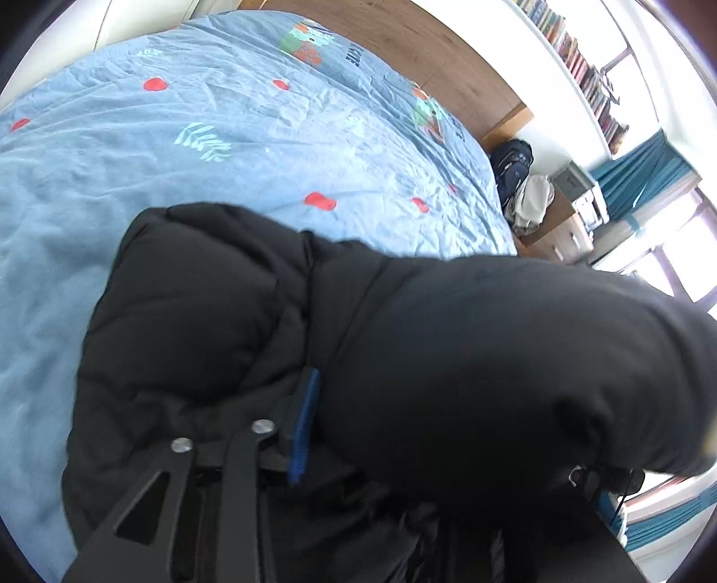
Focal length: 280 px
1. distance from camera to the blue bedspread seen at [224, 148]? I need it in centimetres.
approx. 26.1 cm
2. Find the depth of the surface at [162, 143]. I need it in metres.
approx. 0.213 m
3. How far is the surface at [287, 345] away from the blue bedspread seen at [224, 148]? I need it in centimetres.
approx. 27.0 cm
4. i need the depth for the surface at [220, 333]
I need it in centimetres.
approx. 10.9 cm
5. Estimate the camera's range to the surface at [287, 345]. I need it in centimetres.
approx. 12.5 cm
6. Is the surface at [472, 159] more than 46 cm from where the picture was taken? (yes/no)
yes
